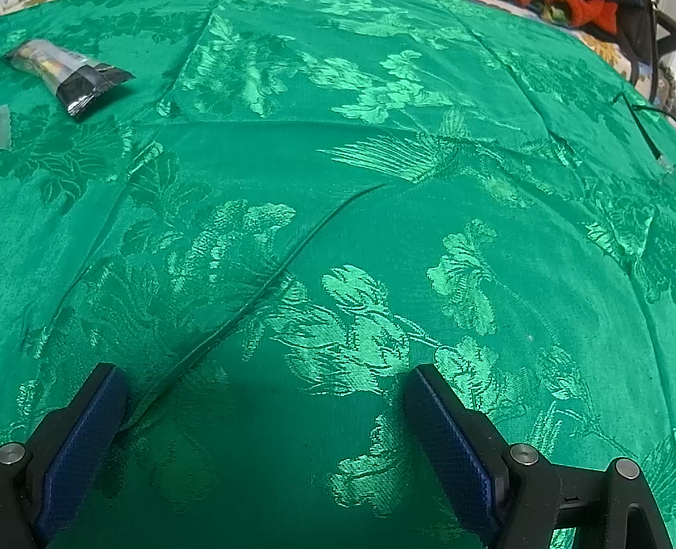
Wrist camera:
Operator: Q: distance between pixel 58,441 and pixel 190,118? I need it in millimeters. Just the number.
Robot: 177
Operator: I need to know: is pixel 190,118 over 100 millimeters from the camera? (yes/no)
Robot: Yes.
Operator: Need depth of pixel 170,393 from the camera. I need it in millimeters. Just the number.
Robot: 113
